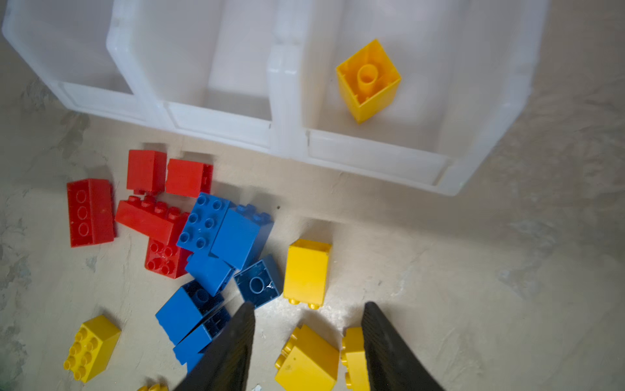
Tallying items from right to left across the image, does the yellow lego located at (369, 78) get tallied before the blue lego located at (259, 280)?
Yes.
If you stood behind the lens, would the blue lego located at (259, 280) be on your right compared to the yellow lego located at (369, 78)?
No.
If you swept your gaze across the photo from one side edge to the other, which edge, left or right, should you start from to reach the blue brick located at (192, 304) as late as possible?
Right.
